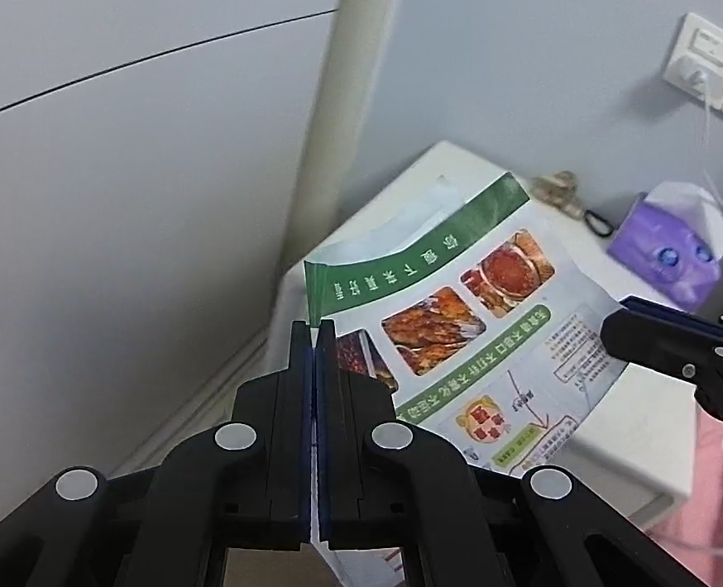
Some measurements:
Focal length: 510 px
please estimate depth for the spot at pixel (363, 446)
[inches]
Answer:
3.3 inches
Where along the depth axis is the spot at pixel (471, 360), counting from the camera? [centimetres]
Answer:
17.6 centimetres
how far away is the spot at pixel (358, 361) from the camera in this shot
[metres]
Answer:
0.166 metres
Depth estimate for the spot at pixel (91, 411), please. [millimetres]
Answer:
501 millimetres
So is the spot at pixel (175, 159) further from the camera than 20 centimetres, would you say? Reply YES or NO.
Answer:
YES
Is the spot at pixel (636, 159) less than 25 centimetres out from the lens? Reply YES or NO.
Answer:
NO
